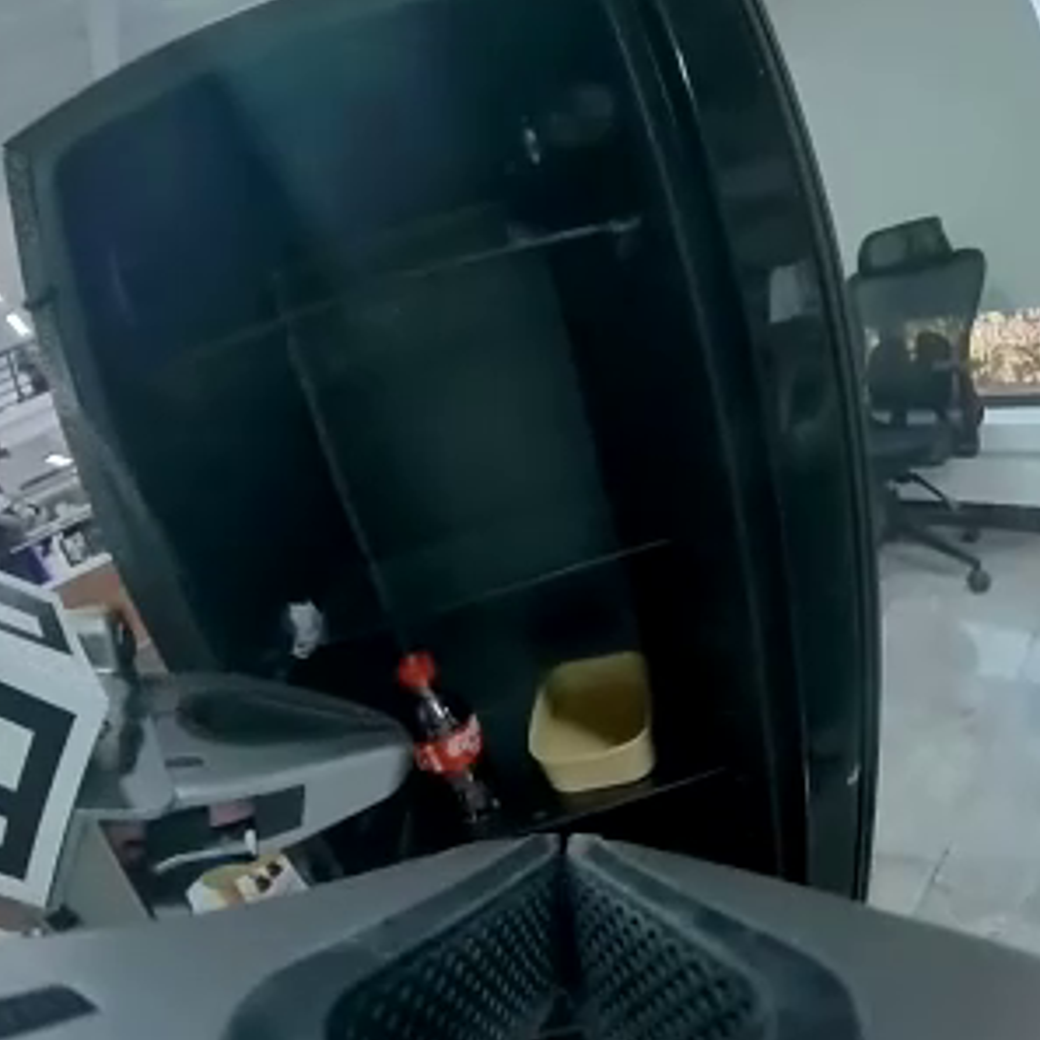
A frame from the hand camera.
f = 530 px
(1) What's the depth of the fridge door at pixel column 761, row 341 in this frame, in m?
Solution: Somewhere near 0.222m.
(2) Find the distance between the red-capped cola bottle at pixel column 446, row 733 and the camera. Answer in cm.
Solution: Estimated at 41.0cm.
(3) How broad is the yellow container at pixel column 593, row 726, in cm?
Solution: Maybe 11.5cm.
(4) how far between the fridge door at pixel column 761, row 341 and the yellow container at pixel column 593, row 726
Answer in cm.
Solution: That's roughly 38.8cm.
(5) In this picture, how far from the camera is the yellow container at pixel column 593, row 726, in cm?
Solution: The depth is 51.2cm.
